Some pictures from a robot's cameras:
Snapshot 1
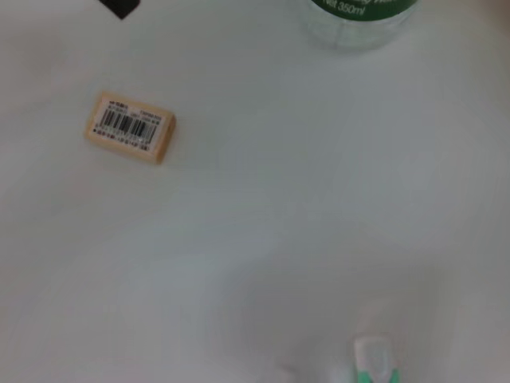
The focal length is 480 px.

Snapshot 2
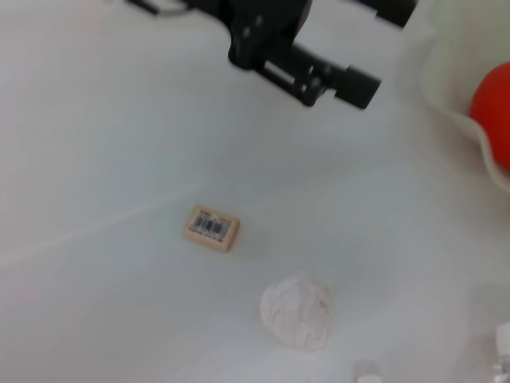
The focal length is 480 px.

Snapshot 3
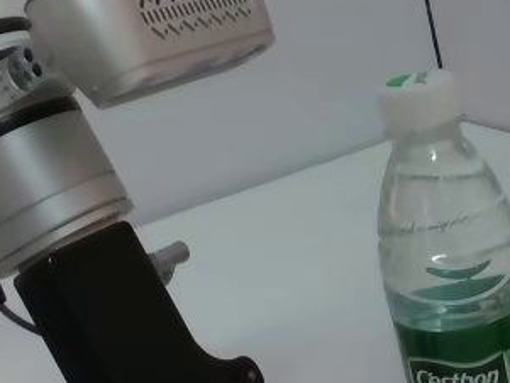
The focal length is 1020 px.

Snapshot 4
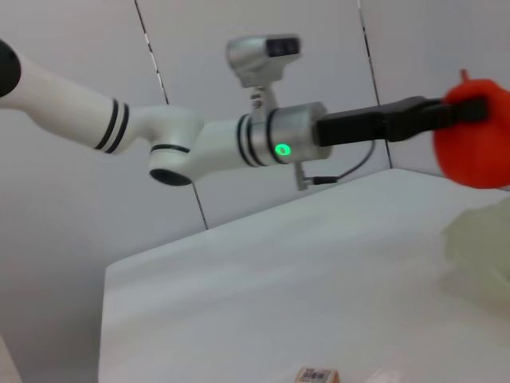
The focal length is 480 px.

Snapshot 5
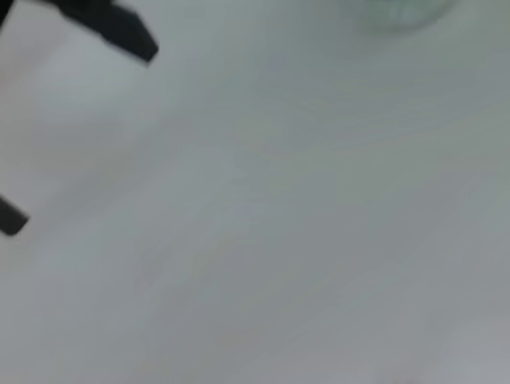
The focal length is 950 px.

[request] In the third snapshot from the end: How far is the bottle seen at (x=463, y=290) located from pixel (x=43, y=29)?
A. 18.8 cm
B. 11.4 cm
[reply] A. 18.8 cm
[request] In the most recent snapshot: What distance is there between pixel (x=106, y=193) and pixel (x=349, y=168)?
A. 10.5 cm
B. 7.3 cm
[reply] A. 10.5 cm
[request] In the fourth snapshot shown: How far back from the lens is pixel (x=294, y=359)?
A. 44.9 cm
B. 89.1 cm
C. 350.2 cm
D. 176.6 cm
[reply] A. 44.9 cm
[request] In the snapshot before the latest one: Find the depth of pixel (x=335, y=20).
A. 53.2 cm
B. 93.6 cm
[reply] B. 93.6 cm
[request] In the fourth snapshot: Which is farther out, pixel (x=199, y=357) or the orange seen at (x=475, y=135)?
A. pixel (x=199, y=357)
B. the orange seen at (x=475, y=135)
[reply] A. pixel (x=199, y=357)
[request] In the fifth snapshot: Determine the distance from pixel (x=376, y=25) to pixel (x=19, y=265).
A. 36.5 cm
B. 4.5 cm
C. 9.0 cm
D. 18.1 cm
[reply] D. 18.1 cm
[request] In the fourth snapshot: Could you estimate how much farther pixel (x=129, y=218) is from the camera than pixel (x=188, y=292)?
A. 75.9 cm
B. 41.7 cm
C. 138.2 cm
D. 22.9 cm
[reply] D. 22.9 cm
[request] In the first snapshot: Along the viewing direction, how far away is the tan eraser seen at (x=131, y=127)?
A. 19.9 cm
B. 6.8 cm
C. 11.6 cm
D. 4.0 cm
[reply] A. 19.9 cm
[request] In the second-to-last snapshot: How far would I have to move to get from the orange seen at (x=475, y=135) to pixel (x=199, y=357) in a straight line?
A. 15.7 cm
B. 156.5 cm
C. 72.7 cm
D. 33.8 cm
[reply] D. 33.8 cm
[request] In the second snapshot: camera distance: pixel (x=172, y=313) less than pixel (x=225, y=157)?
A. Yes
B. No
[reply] A. Yes
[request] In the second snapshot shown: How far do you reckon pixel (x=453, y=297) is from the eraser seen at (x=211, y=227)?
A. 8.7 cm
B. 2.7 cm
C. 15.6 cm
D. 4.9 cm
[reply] C. 15.6 cm
